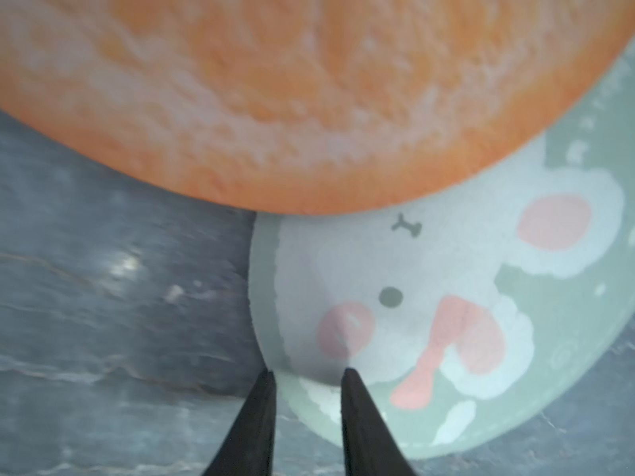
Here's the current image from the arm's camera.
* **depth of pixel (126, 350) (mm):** 78
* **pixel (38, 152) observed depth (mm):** 58
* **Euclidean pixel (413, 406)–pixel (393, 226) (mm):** 78
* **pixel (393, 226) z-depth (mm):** 88
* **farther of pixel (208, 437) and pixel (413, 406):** pixel (413, 406)
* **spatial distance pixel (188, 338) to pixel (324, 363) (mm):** 48
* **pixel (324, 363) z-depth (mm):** 99
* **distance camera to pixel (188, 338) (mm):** 82
